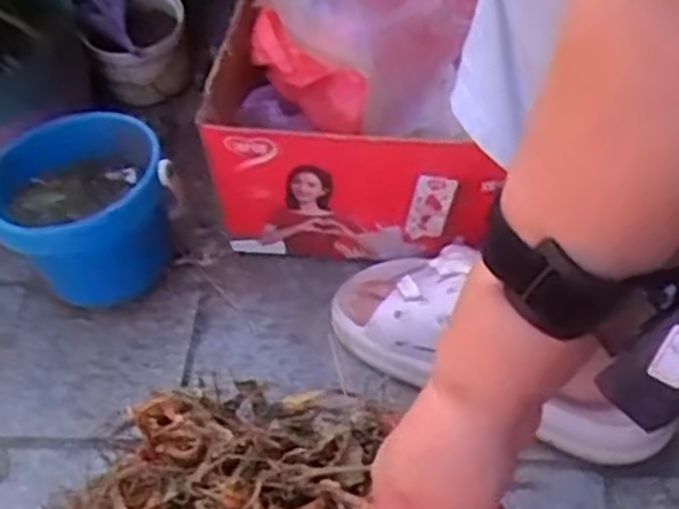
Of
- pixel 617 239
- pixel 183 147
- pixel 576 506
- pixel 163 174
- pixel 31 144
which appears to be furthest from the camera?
pixel 183 147

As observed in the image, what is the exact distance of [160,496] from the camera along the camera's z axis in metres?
0.495

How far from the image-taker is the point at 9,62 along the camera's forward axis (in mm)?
850

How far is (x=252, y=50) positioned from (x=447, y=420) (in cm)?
44.3

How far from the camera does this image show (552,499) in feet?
2.005

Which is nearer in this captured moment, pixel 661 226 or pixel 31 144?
pixel 661 226

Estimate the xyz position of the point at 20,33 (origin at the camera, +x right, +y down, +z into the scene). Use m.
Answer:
(-0.309, -0.215, 0.868)

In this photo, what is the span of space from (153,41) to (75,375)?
0.354 meters

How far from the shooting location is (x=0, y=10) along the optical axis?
873 millimetres

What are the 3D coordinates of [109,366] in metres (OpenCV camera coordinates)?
(-0.182, 0.089, 0.712)

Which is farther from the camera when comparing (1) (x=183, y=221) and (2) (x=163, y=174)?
(1) (x=183, y=221)

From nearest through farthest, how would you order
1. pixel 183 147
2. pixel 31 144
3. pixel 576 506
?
1. pixel 576 506
2. pixel 31 144
3. pixel 183 147

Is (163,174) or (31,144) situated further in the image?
(31,144)

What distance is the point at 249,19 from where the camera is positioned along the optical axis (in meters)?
0.716

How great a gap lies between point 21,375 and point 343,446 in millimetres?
297

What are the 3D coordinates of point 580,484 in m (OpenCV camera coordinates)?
(0.162, 0.155, 0.618)

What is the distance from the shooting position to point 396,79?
65.6 centimetres

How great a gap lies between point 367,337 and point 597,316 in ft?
1.082

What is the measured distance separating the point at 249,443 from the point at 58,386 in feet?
0.792

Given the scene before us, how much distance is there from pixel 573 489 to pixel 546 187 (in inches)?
13.13

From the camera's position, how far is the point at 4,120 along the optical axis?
79.5 cm

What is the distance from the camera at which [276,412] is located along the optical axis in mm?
579

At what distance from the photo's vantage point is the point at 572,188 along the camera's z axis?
13.43 inches
